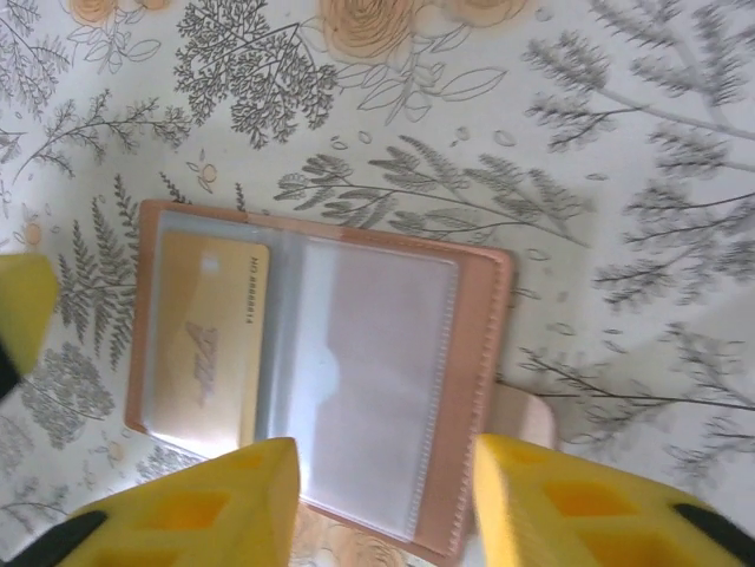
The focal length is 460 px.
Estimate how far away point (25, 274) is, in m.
0.142
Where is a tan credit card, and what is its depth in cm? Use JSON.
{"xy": [214, 278], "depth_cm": 18.1}
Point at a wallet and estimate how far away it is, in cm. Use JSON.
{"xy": [347, 341], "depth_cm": 15.7}
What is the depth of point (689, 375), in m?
0.124
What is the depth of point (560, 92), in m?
0.134
